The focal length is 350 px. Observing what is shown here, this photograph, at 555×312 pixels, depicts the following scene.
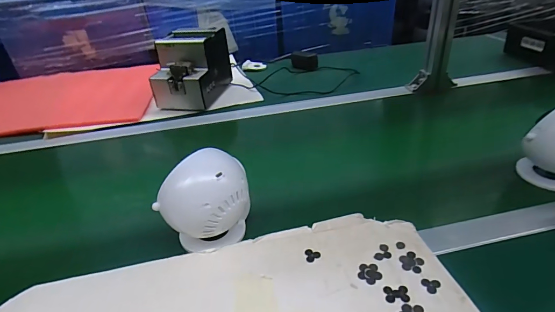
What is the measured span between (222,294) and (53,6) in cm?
100.2

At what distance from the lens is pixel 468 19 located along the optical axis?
1.336 metres

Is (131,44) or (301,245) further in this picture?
(131,44)

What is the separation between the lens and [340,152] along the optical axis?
1243 millimetres

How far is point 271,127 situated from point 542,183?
86.2cm

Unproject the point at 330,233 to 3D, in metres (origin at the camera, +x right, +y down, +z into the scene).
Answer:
(0.067, 0.098, 0.446)

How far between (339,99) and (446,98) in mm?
269

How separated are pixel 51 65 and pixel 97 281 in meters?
0.895

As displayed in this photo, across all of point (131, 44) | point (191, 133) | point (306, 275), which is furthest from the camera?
point (191, 133)

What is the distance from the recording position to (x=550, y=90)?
91.2 centimetres

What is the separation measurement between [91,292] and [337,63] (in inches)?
34.52

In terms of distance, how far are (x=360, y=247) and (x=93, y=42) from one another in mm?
1019

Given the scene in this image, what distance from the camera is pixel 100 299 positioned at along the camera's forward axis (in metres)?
0.380

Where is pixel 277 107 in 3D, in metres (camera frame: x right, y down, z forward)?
(-0.001, -0.114, 0.826)

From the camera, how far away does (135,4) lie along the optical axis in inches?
40.36

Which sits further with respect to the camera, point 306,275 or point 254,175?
point 254,175

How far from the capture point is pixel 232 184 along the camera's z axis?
40.3cm

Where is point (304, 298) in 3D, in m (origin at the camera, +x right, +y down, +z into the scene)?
(0.028, 0.151, 0.373)

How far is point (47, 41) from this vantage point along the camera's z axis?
1018 mm

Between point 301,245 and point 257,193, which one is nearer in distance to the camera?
point 301,245

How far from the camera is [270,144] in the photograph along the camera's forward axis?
4.152 ft

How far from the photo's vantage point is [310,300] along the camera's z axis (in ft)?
1.214

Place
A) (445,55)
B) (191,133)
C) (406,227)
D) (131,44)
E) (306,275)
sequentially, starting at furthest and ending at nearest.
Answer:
(191,133) > (131,44) > (445,55) > (406,227) > (306,275)
